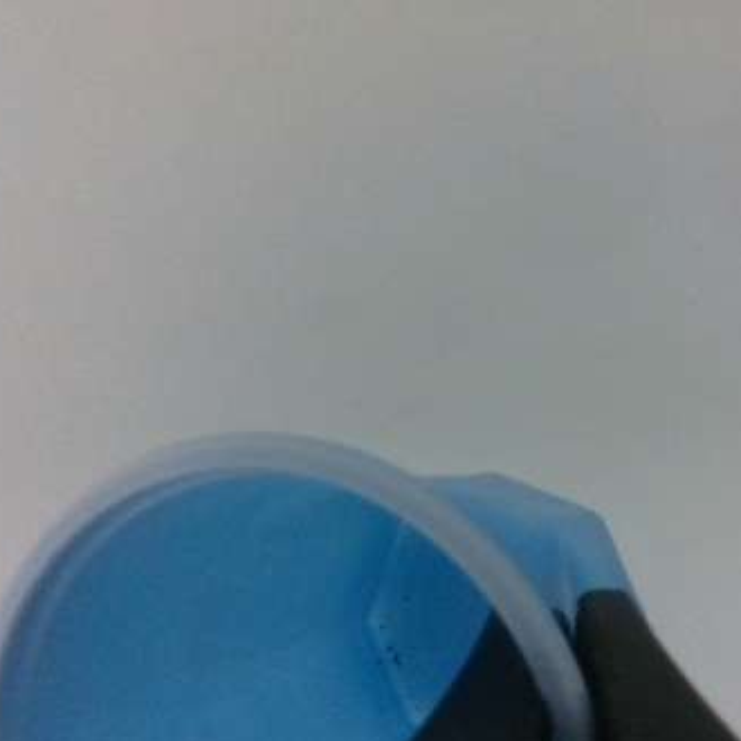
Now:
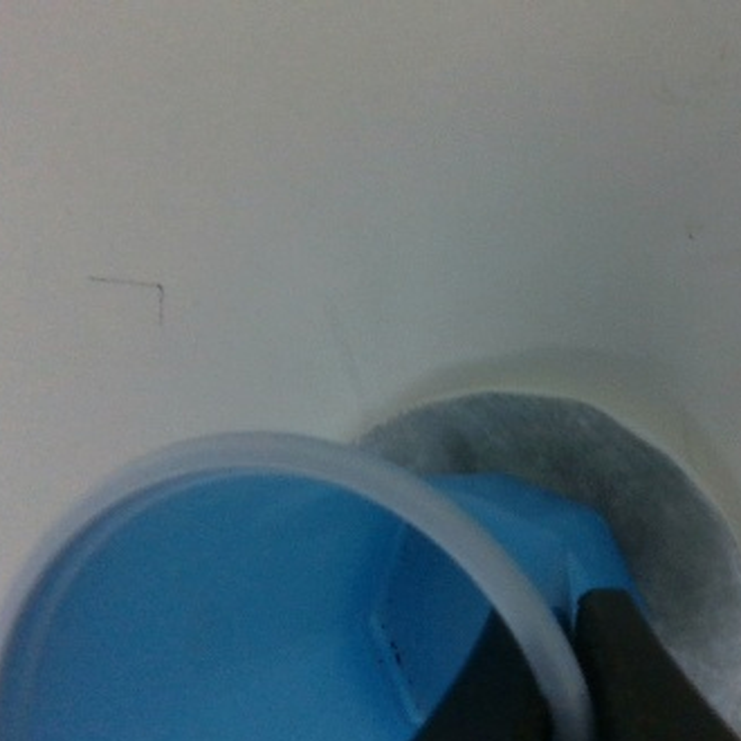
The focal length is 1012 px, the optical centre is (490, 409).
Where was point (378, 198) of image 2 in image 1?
hidden
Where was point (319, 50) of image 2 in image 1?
[199, 417]
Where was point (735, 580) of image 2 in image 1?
hidden
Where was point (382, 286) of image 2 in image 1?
hidden
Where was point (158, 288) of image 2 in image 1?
hidden
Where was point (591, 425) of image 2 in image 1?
hidden
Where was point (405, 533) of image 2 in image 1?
moved
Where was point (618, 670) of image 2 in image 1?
on the gripper
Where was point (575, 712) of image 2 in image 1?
on the gripper
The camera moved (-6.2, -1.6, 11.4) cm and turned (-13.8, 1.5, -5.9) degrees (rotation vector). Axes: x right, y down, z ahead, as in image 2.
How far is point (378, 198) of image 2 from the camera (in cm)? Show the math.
Match in image 1: hidden, so can't triangulate
Depth ≈ 18.0 cm
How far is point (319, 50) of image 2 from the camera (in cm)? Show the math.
Match in image 1: (199, 417)
Lens distortion: small
With the camera's turn undone = (199, 417) rotated by (13.8, -1.5, 5.9) degrees = (174, 135)
Parallax in x = 174 − 319 = -145 px
Pixels from centre = 174 − 490 = -316 px
Depth = (focal length × move right − pixels from centre × move ahead) ÷ parallax = (1012 × (-6.2) − (-316) × 11.4) ÷ (-145) = (-6274.4 − (-3602.4)) ÷ (-145) = -2672 ÷ (-145) = 18.4 cm
